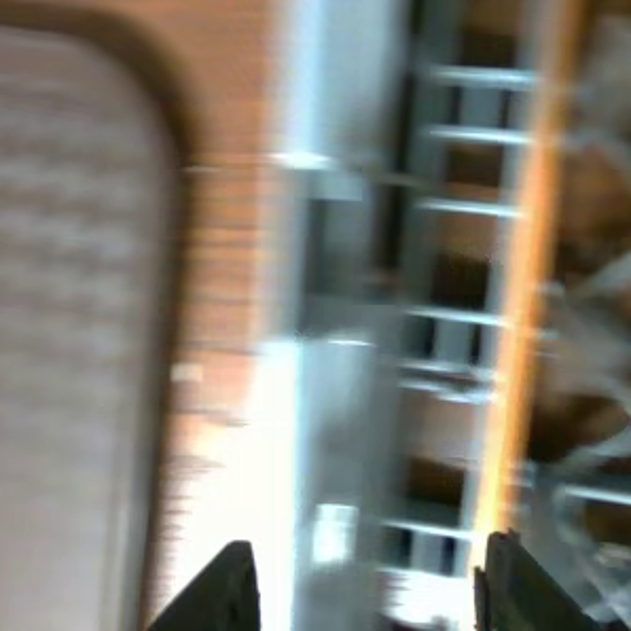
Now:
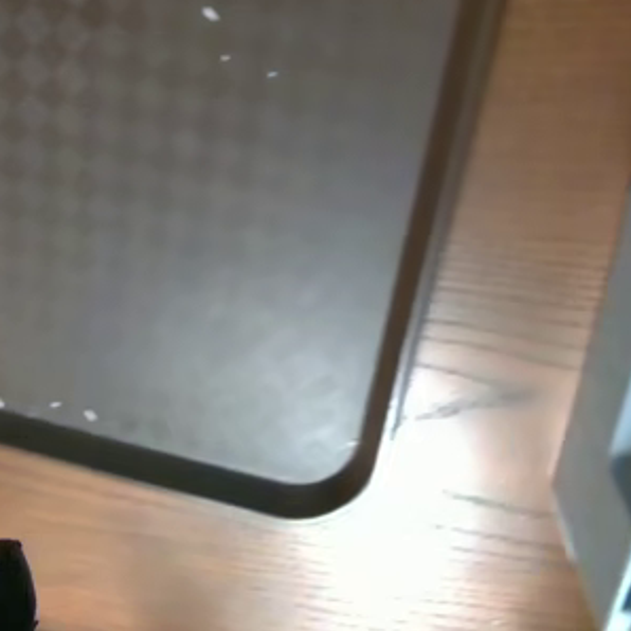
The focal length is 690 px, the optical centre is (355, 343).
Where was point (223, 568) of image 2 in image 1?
out of view
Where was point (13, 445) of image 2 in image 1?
out of view
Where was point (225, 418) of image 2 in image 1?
out of view
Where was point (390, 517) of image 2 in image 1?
out of view
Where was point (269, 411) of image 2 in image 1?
out of view
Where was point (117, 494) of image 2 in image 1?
out of view
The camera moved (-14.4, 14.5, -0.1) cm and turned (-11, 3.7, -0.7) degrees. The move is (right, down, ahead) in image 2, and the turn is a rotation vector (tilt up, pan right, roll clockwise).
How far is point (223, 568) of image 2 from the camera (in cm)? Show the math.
Same point in image 1: out of view, so can't triangulate
Estimated depth ≈ 37.3 cm
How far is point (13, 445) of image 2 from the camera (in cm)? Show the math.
Same point in image 1: out of view, so can't triangulate
Estimated depth ≈ 34.9 cm
